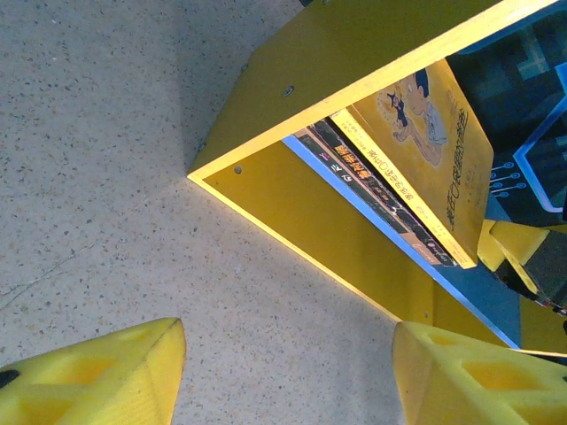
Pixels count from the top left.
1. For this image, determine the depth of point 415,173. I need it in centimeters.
26.7
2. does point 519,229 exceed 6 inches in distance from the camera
Yes
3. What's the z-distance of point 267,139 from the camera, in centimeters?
25.8
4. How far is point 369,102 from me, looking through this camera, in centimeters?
23.7
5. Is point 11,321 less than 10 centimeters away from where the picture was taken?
No
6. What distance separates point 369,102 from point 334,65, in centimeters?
3.5
